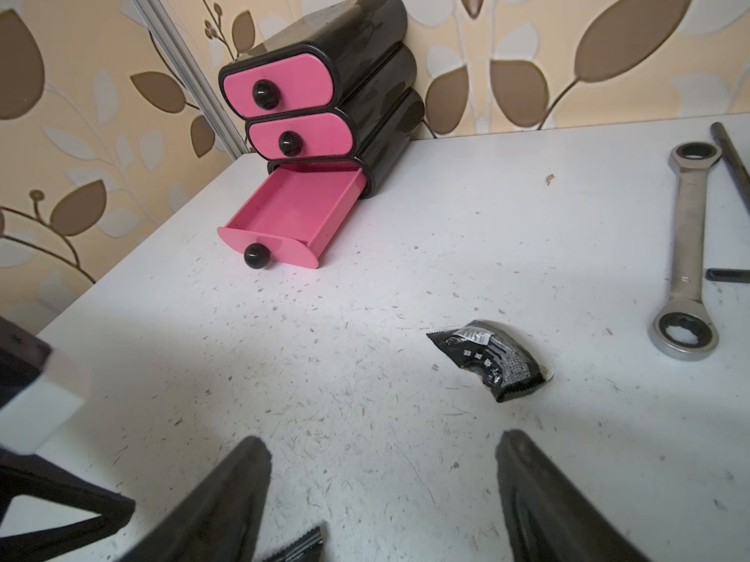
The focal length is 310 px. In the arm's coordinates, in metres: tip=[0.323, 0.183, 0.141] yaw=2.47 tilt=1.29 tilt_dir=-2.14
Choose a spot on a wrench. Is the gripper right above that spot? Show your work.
Wrench: pixel (689, 244)
Going straight down, the gripper lands at: (449, 540)
Error right in the picture ~ 0.218 m
Error up in the picture ~ 0.167 m
Picture right, in the arm's axes = (cos(yaw), sin(yaw)) = (cos(2.47), sin(2.47)) = (-0.783, 0.622)
Picture up, in the arm's axes = (-sin(yaw), cos(yaw)) = (-0.622, -0.783)
Move = error right * picture right + error up * picture up = 0.218 * (-0.783, 0.622) + 0.167 * (-0.622, -0.783) = (-0.275, 0.005) m
Target = tip + move = (0.323, 0.183) + (-0.275, 0.005) = (0.048, 0.188) m
Length of the move = sqrt((-0.275)**2 + 0.005**2) = 0.275 m
Lined up (within 0.02 m)? 0.275 >= 0.02, so no
